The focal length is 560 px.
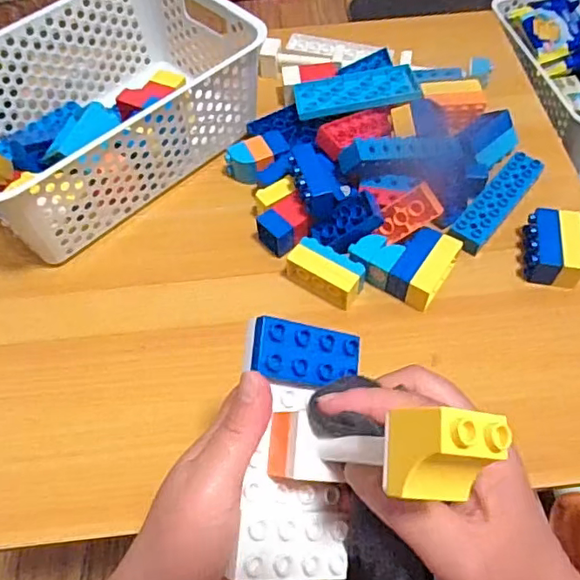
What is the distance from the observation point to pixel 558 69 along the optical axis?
0.826 metres

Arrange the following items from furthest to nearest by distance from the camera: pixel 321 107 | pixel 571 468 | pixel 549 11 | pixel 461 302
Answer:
1. pixel 549 11
2. pixel 321 107
3. pixel 461 302
4. pixel 571 468

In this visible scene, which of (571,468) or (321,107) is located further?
(321,107)

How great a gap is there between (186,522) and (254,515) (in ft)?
0.112

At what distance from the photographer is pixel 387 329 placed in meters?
0.486

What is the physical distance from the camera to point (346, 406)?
0.262 m

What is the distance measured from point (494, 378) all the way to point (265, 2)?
5.109 ft

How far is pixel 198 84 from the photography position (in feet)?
1.664

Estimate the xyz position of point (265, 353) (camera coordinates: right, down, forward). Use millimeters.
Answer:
(-13, 33, 291)

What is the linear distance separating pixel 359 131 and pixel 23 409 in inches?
15.74

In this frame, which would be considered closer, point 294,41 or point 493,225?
point 493,225

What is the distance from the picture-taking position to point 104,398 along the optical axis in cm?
47.9

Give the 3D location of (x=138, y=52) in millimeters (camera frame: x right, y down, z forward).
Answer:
(-180, -283, 669)

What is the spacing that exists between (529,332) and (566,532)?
0.819ft

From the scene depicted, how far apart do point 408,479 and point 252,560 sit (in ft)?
0.354

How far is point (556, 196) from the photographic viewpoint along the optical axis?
1.829 feet

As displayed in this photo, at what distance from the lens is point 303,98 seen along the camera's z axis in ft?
1.982

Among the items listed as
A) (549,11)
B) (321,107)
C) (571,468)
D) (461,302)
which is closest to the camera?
(571,468)

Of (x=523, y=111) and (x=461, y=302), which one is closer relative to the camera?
(x=461, y=302)

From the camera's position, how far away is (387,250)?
19.64 inches

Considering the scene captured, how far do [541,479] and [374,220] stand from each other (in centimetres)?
25.0

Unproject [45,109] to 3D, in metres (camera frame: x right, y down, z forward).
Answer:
(-0.270, -0.200, 0.620)

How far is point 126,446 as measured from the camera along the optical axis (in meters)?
0.462
